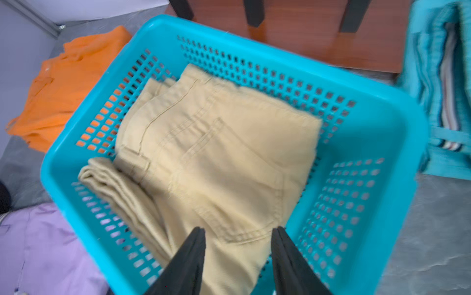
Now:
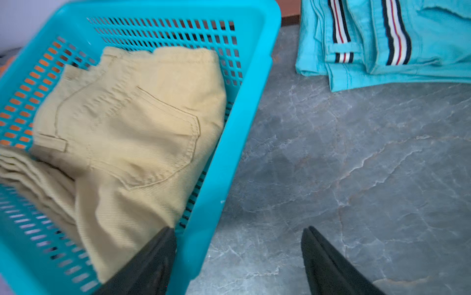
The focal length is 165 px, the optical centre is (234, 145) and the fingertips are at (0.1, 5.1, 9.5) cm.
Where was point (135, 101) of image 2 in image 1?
[216, 135]
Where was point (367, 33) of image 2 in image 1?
out of view
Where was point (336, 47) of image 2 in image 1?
[442, 132]
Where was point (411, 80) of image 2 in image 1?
out of view
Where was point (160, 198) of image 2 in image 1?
[253, 259]
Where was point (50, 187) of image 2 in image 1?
[144, 214]
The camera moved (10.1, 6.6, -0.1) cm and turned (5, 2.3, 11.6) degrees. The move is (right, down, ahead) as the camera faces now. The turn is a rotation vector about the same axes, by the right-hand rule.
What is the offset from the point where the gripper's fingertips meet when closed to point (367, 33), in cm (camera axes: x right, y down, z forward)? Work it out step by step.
In image 1: out of view, so can't triangulate
Depth ≈ 19.1 cm
Right of the camera ≈ 15.4 cm
Down from the camera ≈ -12.0 cm
From the fingertips = (right, down, depth) − fingertips = (15.4, -12.0, 19.1) − (0.1, 5.1, 9.5) = (15.3, -17.1, 9.6) cm
Between the fingers? no
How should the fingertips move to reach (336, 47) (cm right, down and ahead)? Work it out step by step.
In image 1: (442, 132)
Lens distortion: small
Corrected for the turn = (442, 132) rotated by (-5, -2.3, -11.6) degrees = (418, 108)
Parallax in x = 418 − 336 = 82 px
Pixels from centre = 418 − 234 = 184 px
Depth = (focal length × move right − pixels from centre × move ahead) ÷ parallax = (165 × 10.1 − 184 × (-0.1)) ÷ 82 = (1666.5 − (-18.4)) ÷ 82 = 1684.9 ÷ 82 = 20.5 cm
Right of the camera ≈ 12.6 cm
Down from the camera ≈ -11.2 cm
From the fingertips = (right, down, depth) − fingertips = (12.6, -11.2, 20.5) − (0.1, 5.1, 9.5) = (12.5, -16.3, 11.0) cm
Between the fingers? no
